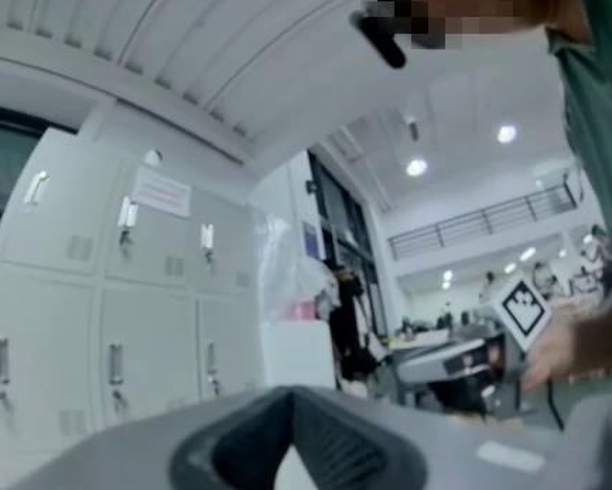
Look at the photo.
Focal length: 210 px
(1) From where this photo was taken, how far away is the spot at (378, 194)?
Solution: around 6.51 metres
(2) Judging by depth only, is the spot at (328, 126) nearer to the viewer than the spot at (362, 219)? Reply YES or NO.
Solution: YES
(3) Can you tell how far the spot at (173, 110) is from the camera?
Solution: around 1.26 metres
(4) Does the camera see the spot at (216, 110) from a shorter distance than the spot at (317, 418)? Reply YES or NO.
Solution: NO
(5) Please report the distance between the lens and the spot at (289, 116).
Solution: around 1.65 metres
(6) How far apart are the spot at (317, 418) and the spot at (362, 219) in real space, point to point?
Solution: around 6.38 metres
